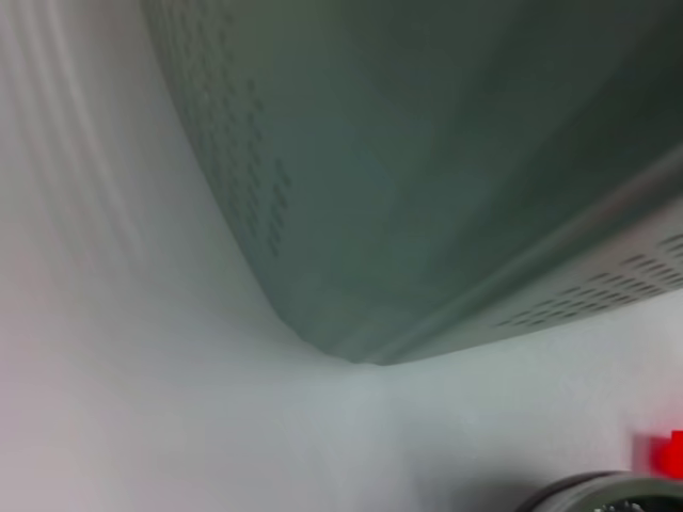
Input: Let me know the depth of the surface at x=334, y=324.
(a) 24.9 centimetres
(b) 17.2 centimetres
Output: (b) 17.2 centimetres
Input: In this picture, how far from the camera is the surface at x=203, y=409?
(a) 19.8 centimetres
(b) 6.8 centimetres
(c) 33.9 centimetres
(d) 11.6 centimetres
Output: (a) 19.8 centimetres
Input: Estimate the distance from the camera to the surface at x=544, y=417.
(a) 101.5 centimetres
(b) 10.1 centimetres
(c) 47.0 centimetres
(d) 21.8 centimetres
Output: (d) 21.8 centimetres
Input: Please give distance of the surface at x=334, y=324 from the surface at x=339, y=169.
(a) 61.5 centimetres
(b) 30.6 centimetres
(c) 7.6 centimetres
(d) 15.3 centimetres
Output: (c) 7.6 centimetres
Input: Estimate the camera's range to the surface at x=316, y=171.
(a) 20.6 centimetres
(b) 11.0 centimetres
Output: (b) 11.0 centimetres
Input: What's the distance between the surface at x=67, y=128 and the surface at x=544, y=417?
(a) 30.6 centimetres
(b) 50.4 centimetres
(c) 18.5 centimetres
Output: (c) 18.5 centimetres
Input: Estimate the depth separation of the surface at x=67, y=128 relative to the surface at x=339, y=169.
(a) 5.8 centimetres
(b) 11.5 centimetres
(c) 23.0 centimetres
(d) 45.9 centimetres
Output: (b) 11.5 centimetres
